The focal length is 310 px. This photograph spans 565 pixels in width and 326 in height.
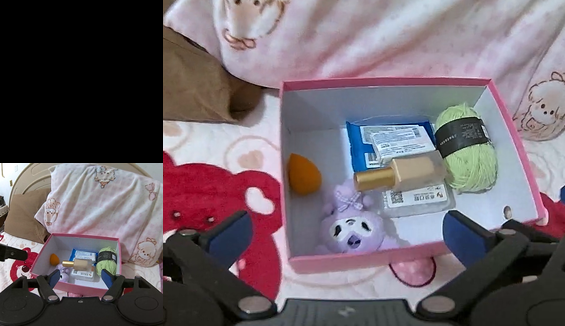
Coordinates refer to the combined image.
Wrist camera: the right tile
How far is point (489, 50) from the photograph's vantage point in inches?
15.73

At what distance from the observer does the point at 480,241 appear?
10.4 cm

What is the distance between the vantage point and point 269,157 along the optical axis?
0.412 meters

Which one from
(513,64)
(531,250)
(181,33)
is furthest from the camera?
(513,64)

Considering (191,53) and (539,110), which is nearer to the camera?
(191,53)

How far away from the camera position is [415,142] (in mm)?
413

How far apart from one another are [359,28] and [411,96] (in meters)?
0.113

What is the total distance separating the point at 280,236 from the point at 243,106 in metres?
0.204

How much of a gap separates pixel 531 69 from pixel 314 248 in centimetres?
39.6

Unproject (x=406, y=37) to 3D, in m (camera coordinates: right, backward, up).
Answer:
(0.057, -0.380, 0.162)

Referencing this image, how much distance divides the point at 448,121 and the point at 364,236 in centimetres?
19.1

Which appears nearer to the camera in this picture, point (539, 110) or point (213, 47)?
point (213, 47)

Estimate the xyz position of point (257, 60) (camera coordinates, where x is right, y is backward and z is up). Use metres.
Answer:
(-0.138, -0.373, 0.132)

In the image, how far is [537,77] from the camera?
418 millimetres

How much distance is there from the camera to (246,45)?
1.172 feet

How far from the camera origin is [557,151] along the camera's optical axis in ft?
1.627

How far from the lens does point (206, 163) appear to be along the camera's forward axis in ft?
1.277
